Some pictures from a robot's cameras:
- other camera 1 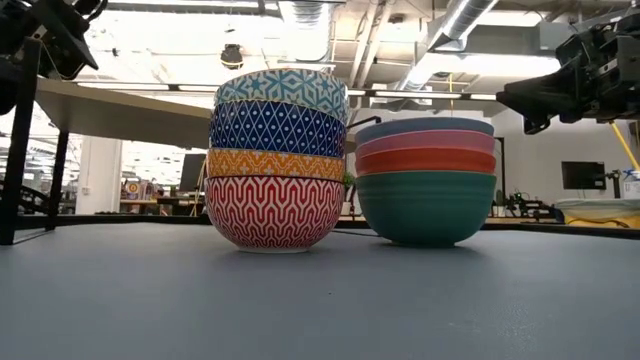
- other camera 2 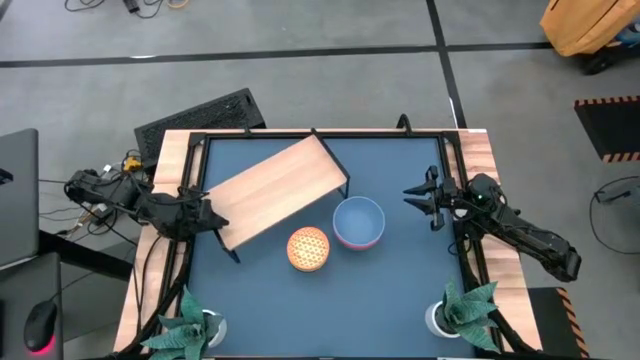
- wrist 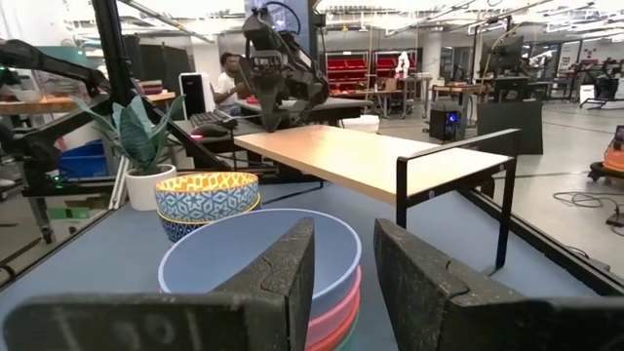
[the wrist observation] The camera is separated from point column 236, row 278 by 0.06 m.
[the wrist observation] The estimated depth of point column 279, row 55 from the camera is 0.63 m.
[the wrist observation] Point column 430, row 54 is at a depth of 5.08 m.
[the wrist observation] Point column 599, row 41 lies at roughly 4.80 m from the camera.
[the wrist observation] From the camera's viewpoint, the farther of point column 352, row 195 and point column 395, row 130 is point column 395, row 130.
